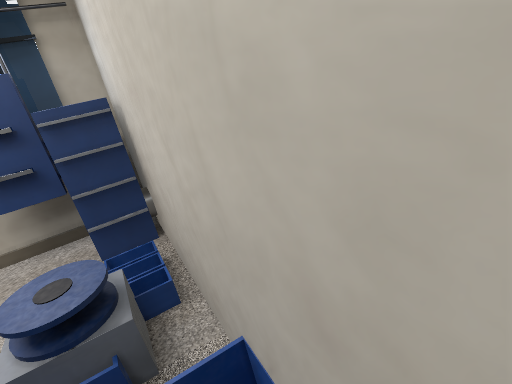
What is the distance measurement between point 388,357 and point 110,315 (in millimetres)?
1997

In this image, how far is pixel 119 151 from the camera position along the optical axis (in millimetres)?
3570

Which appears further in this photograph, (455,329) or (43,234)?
(43,234)

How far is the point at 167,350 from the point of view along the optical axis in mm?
2343

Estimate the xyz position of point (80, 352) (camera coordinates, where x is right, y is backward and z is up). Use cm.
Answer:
(-109.4, -184.1, -100.1)

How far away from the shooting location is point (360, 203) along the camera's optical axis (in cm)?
47.2

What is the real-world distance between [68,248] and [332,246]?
15.749 ft

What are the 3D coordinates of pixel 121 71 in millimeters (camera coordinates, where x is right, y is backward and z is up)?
(-1038, -2279, 930)

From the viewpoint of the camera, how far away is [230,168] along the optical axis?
935 mm

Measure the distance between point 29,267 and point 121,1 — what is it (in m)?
4.07

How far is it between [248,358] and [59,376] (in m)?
1.17

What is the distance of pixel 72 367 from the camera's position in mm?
1841

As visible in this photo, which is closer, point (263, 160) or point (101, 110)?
point (263, 160)

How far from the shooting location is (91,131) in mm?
3375

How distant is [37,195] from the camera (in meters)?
3.72

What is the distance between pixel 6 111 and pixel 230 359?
3678 mm

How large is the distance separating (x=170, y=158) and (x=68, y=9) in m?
3.56

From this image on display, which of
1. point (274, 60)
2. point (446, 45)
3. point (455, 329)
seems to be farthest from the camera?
point (274, 60)

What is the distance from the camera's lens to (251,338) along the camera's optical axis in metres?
1.58

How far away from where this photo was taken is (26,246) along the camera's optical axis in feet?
13.94

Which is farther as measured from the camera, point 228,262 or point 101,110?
point 101,110

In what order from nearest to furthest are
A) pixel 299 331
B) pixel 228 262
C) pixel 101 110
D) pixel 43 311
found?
pixel 299 331 < pixel 228 262 < pixel 43 311 < pixel 101 110

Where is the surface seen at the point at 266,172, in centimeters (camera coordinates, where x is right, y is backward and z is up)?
(2.6, -72.4, 4.8)
